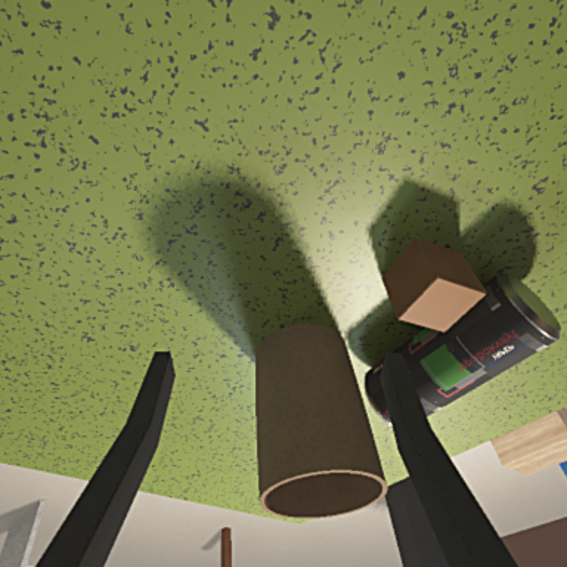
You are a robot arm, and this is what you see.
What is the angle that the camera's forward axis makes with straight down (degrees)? 44 degrees.
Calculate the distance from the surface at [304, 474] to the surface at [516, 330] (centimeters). 15.3 cm.
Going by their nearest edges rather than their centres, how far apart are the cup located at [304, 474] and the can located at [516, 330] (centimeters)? 1.3 cm.
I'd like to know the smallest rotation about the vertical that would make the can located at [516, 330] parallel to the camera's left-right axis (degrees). 54 degrees.
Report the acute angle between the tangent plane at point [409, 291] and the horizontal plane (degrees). 89 degrees.
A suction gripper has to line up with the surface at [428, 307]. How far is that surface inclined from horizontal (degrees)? 0 degrees.
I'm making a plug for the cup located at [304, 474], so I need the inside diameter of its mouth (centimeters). 7.3 cm.
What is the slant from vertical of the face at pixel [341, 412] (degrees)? 1 degree.
